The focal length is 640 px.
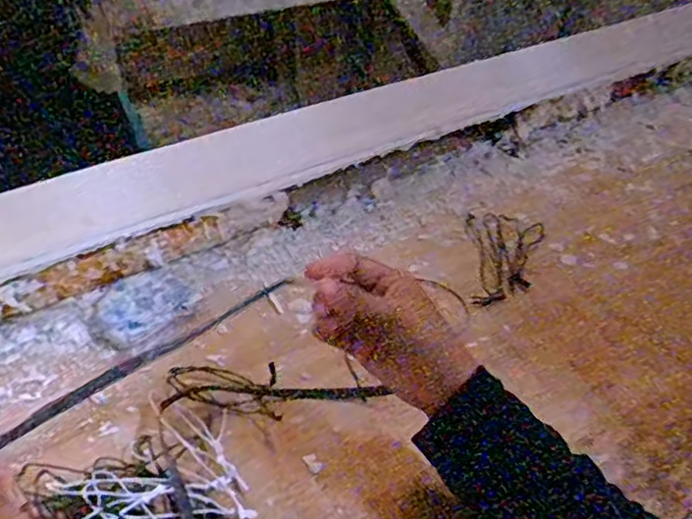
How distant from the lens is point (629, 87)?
957 mm

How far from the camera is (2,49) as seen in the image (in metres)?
1.038

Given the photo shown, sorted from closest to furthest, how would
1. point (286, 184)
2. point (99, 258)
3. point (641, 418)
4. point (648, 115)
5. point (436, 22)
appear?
point (641, 418) → point (99, 258) → point (286, 184) → point (648, 115) → point (436, 22)

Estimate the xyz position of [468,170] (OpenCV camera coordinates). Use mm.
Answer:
(155, -113, 809)

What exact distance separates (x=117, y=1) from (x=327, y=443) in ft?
3.834

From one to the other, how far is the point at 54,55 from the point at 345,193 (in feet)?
2.067

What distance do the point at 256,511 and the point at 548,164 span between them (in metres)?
0.601

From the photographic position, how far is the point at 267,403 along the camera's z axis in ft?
1.709

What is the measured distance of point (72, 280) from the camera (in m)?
0.591

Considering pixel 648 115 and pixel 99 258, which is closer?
pixel 99 258

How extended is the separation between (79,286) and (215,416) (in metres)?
0.202

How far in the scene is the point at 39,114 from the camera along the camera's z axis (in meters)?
1.102

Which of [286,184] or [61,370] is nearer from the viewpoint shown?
[61,370]

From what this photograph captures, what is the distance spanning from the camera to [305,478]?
0.473 meters

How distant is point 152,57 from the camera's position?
3.959ft

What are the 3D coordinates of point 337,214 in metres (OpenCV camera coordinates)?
(-0.010, -0.052, 0.735)

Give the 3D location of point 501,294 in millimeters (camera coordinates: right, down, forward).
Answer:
(155, 35, 636)

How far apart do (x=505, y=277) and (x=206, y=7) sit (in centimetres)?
106.9

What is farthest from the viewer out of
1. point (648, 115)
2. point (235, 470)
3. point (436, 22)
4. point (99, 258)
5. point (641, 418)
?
point (436, 22)

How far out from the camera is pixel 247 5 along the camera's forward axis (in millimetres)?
1527

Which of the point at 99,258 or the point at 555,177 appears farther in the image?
the point at 555,177

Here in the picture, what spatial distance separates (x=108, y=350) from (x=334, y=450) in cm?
22.3

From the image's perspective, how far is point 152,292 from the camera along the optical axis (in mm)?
589
